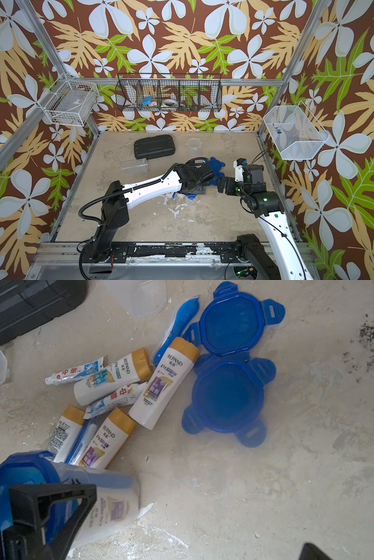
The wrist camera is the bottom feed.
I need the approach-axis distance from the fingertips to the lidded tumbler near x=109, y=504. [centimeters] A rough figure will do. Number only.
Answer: 13
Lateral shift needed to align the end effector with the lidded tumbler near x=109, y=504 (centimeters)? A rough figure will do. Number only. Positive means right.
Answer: -7
